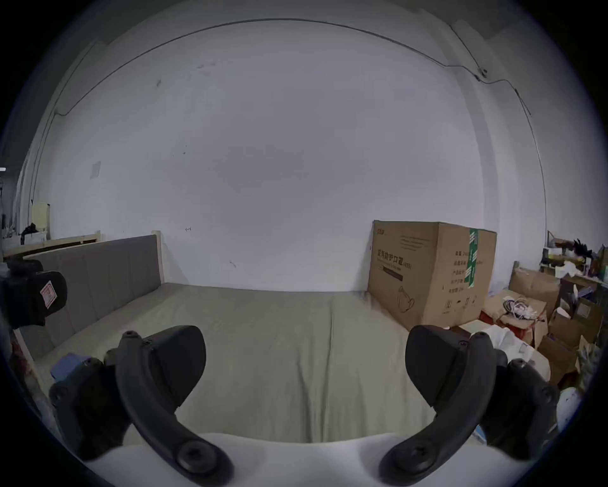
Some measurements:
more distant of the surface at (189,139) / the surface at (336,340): the surface at (189,139)
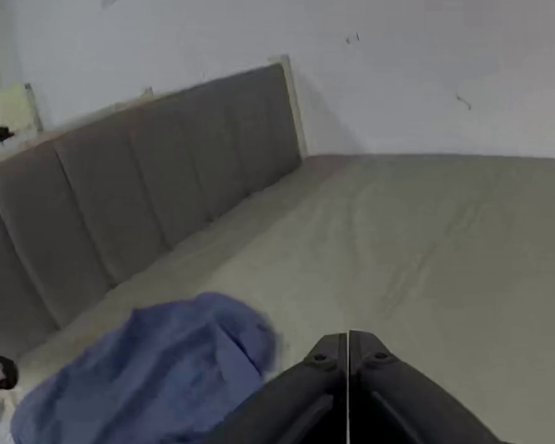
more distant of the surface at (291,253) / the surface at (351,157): the surface at (351,157)
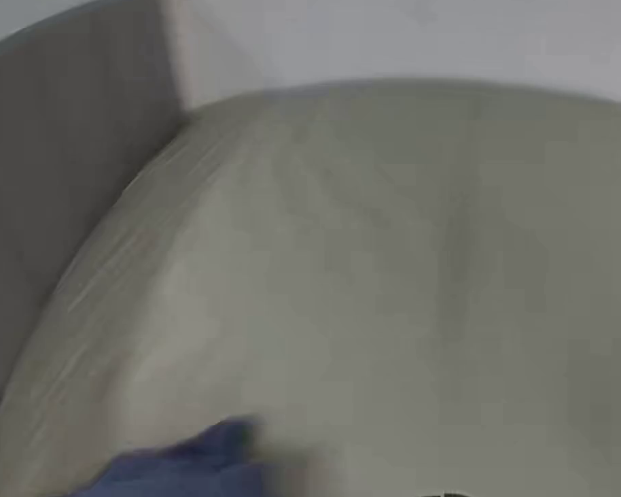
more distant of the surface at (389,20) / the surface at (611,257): the surface at (389,20)
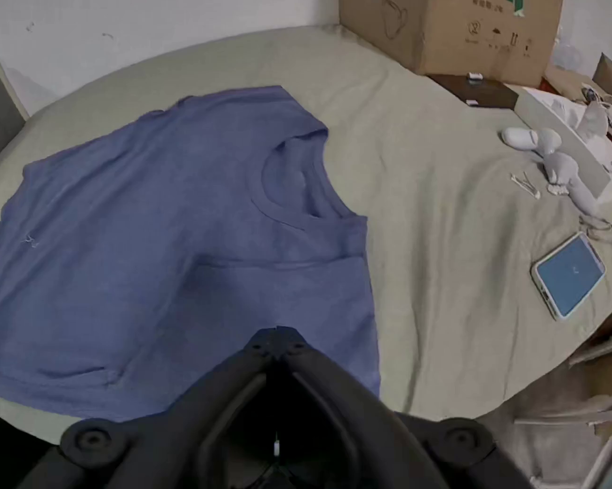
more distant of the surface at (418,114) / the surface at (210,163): the surface at (418,114)
